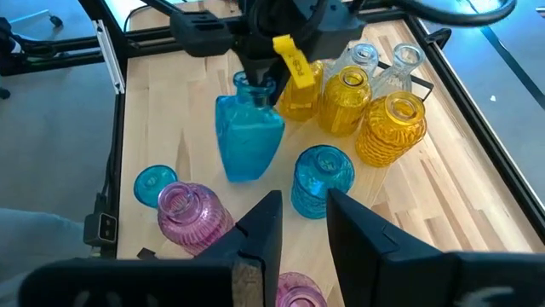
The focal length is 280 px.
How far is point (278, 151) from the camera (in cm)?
39.5
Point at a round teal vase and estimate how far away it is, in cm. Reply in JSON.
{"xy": [321, 178], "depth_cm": 27.8}
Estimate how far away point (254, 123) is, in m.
0.296
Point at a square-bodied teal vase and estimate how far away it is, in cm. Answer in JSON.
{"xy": [248, 140], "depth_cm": 30.5}
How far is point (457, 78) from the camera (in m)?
0.636
